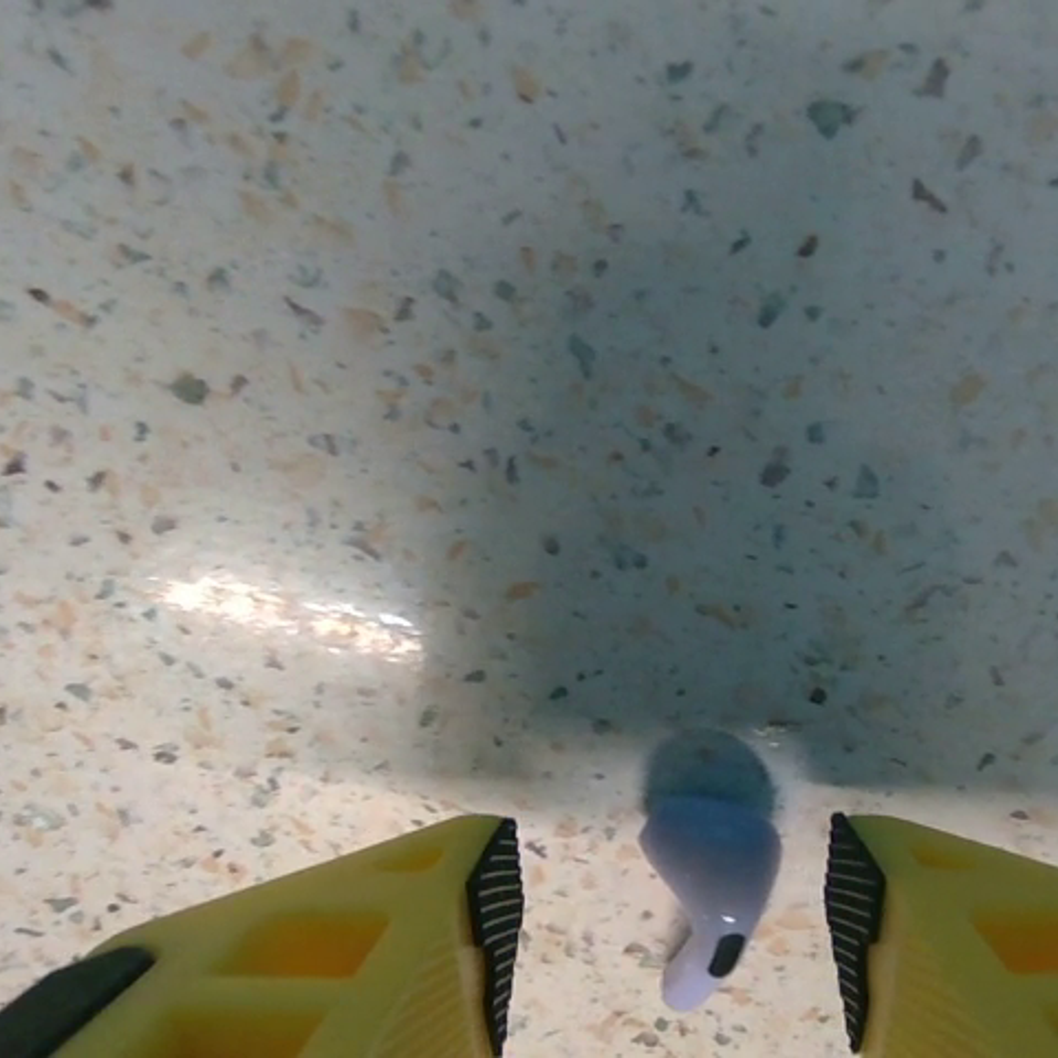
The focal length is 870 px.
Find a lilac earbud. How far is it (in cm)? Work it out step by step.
Position in the image: (713, 849)
Opposite edges: (703, 797), (730, 971)
Apparent span = sqrt((730 - 703)^2 + (971 - 797)^2) = 176 px
Physical span ≈ 1.9 cm
Depth = focal length * physical span / apparent span = 870 * 1.9 / 176 = 9.4 cm
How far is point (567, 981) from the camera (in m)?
0.115
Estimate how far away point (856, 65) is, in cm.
7.9
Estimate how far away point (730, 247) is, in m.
0.085
